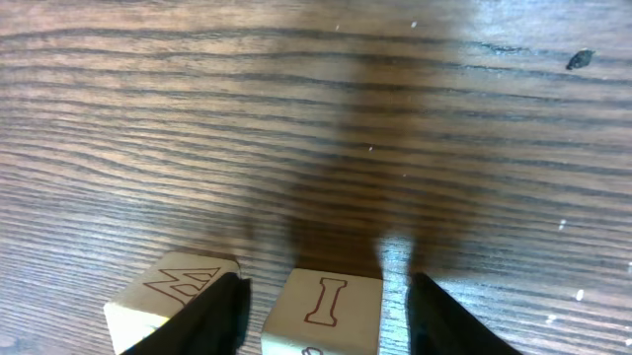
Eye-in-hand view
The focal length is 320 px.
- move needed by the fingertips to reach the white cube @ <323, 319>, gripper frame
(Unit: millimetres) Number only. Count right and down and forward as positive.
= [+3, +1, -9]
